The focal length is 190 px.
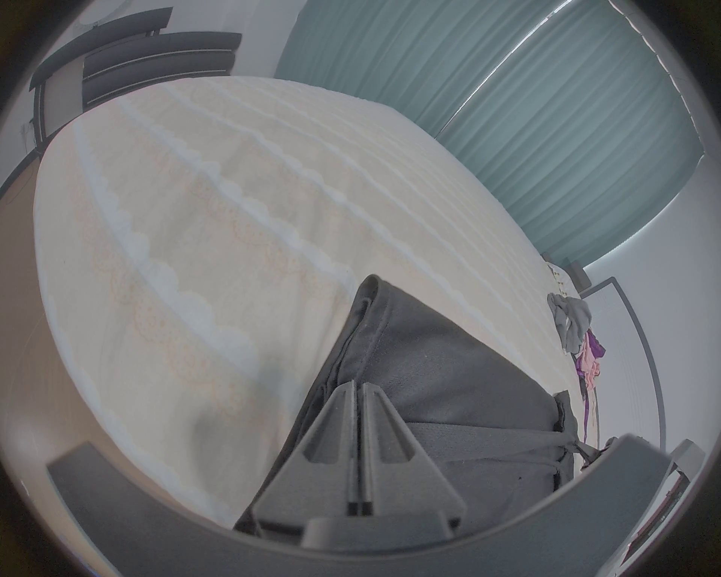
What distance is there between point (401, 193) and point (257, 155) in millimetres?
183

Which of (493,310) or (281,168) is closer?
(281,168)

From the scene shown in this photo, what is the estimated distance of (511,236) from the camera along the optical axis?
0.589 meters

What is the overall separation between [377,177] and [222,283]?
22.7 cm

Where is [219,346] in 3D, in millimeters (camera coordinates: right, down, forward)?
(-68, 28, 80)

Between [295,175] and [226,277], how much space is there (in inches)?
4.71

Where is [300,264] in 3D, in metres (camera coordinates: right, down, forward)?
(-0.038, -0.016, 0.123)

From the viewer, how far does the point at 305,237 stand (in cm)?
13.4

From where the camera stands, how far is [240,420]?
70 mm

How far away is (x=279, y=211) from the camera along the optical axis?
0.134 m

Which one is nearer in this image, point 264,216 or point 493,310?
point 264,216

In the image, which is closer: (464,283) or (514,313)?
(464,283)

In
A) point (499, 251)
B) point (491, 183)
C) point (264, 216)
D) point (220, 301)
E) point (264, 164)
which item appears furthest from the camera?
point (491, 183)

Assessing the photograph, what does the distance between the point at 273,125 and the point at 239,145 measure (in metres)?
0.079

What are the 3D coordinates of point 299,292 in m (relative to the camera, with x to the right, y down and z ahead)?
(-0.036, 0.002, 0.114)

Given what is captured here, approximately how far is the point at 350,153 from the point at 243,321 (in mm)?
256

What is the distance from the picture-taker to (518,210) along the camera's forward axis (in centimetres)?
124.7

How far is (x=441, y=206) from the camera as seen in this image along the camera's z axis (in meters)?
0.304

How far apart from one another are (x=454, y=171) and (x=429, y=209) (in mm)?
492

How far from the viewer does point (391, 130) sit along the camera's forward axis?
45.5 centimetres

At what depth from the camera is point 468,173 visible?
0.791 metres

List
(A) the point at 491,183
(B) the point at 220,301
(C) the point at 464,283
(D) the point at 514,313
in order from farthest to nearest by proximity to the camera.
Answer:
(A) the point at 491,183 → (D) the point at 514,313 → (C) the point at 464,283 → (B) the point at 220,301

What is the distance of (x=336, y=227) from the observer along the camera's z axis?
0.508 ft
